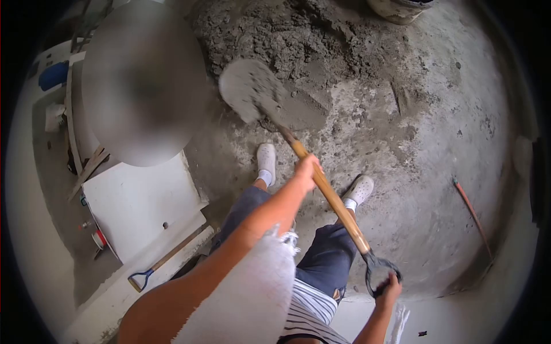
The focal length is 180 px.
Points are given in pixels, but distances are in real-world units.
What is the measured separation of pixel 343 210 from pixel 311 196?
1.898ft

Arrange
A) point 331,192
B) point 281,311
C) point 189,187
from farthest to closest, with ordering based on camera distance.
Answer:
point 189,187
point 331,192
point 281,311

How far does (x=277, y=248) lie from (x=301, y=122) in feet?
2.612

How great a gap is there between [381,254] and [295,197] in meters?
1.046

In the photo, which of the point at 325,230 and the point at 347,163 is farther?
the point at 347,163

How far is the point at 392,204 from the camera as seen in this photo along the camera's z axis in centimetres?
84.4

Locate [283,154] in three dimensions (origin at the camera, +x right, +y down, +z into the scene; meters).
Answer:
(0.045, -0.163, 0.998)

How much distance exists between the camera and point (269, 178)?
3.240 feet

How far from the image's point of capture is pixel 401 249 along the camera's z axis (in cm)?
93.9

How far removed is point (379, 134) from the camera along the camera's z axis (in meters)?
0.726

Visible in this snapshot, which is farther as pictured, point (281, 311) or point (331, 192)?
point (331, 192)

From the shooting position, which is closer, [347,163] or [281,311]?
[281,311]

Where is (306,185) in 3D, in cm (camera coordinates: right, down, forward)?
(8.4, 0.7, 47.5)

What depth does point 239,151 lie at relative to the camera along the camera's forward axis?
3.653 feet

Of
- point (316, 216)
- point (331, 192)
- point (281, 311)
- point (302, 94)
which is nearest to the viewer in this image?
point (281, 311)

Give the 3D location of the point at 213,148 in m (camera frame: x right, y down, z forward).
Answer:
(-0.451, -0.254, 1.213)

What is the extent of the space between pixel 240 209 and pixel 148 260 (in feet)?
3.295

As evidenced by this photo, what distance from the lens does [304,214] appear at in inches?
44.40

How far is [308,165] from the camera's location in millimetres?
495

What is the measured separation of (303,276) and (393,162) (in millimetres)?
712

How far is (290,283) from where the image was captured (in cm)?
14.8

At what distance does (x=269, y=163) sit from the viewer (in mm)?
974

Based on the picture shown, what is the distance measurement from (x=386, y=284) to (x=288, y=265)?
471 mm
